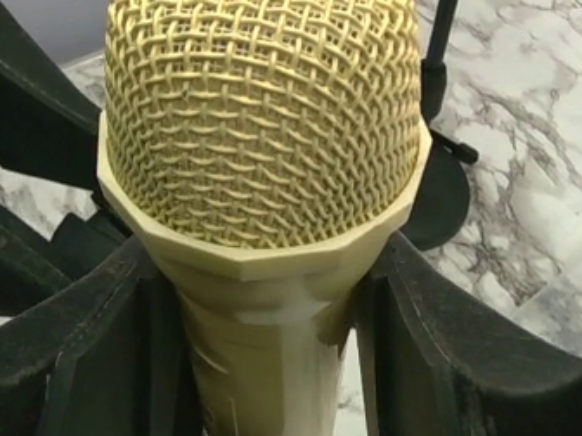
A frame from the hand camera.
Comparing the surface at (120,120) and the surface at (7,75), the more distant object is the surface at (7,75).
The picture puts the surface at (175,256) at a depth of 8.6 cm.
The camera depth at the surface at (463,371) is 6.8 cm.
